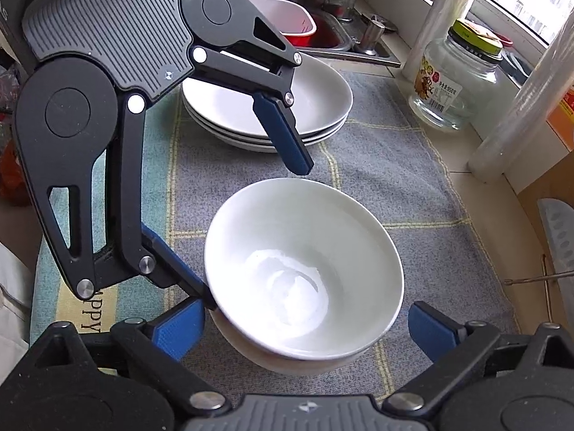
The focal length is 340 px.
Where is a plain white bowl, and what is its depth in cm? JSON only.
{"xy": [305, 273], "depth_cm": 19.4}
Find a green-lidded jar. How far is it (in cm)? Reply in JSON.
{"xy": [456, 82], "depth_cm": 37.7}
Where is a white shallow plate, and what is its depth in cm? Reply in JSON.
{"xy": [322, 94], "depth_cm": 38.0}
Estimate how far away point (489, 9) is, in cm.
50.7
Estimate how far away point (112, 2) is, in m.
0.092
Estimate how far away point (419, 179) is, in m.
0.360
